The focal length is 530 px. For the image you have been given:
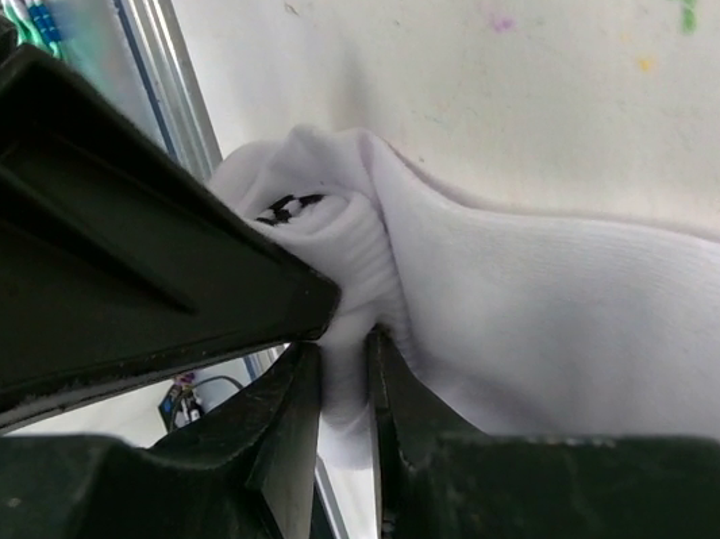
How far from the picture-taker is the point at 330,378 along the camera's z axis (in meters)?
0.142

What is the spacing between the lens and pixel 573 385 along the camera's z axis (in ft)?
0.360

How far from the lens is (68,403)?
0.097 meters

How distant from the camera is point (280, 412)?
8.8 cm

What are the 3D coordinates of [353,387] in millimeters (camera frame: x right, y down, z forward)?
(-2, 32, 144)

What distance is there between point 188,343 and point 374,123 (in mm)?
69

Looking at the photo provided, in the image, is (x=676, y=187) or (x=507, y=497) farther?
(x=676, y=187)

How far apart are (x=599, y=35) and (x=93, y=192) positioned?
9.5cm

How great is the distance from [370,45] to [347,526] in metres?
0.286

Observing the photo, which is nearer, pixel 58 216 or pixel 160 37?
pixel 58 216

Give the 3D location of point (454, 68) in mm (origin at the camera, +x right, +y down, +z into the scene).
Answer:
(18, -39, 103)

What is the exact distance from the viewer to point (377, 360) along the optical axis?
0.385 feet

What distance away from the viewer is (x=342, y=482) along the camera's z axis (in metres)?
0.291

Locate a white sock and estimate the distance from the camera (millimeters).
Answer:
(530, 291), 109 millimeters

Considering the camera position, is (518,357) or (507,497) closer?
(507,497)

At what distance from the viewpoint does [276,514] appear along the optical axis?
0.071 m

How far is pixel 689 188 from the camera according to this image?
0.240 ft

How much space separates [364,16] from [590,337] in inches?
3.34
